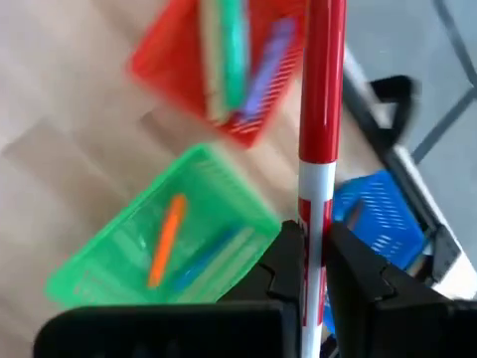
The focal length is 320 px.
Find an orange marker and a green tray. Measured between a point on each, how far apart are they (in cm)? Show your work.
Orange marker: pixel (176, 213), depth ≈ 30.4 cm
Green tray: pixel (101, 276), depth ≈ 28.3 cm
Gap across the image ≈ 8.0 cm
Depth gap = 30.4 − 28.3 = 2.1 cm
Straight-line distance = √(gap across the image² + depth gap²) = √(8.0² + 2.1²) = 8.3 cm
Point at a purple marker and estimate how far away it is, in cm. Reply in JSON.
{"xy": [282, 31], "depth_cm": 30.3}
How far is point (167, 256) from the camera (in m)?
0.305
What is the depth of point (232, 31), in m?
0.282
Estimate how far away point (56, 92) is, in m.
0.254
